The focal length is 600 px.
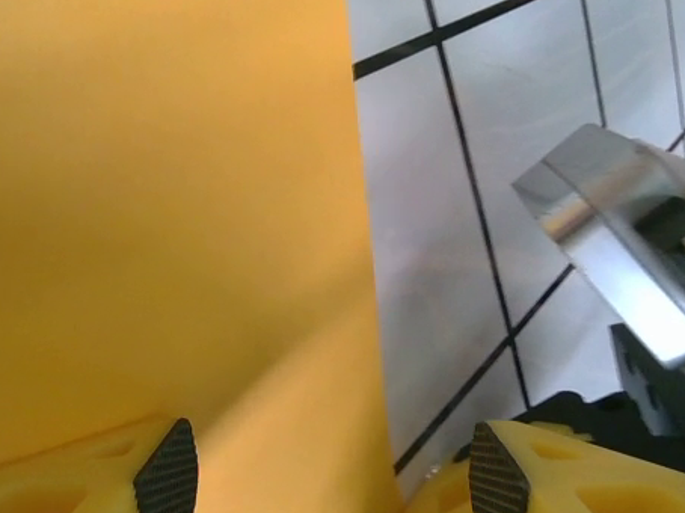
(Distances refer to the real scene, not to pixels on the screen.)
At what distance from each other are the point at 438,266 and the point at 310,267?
0.049m

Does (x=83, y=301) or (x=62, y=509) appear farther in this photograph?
(x=83, y=301)

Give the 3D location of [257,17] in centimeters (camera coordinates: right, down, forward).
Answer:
(-1.8, -5.0, 12.1)

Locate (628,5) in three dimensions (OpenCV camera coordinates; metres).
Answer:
(0.127, -0.111, 0.262)

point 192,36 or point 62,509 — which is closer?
point 62,509

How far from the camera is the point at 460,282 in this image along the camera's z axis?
0.588ft

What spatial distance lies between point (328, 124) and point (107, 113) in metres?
0.053

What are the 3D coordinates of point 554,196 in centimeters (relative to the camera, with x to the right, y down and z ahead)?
(4.1, -1.2, 11.5)

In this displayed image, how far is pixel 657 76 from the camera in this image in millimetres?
290

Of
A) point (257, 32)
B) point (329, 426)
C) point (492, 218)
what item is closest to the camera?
point (257, 32)

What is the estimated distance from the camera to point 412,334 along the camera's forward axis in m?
0.164

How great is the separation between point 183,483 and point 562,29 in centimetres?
20.3

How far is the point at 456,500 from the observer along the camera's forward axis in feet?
0.511

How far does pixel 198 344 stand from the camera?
0.382ft

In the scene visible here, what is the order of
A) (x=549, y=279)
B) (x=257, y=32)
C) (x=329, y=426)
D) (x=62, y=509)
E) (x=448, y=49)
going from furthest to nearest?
(x=549, y=279) > (x=448, y=49) > (x=329, y=426) > (x=257, y=32) > (x=62, y=509)

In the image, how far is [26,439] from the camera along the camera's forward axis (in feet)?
0.311

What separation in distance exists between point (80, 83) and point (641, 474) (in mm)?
100

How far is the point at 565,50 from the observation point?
22.1cm

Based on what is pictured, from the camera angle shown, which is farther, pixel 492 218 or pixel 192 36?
pixel 492 218

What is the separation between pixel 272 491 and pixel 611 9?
0.233 meters

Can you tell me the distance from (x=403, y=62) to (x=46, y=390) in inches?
4.49

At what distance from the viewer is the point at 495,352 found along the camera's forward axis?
0.195 meters

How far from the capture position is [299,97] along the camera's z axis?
0.429 feet
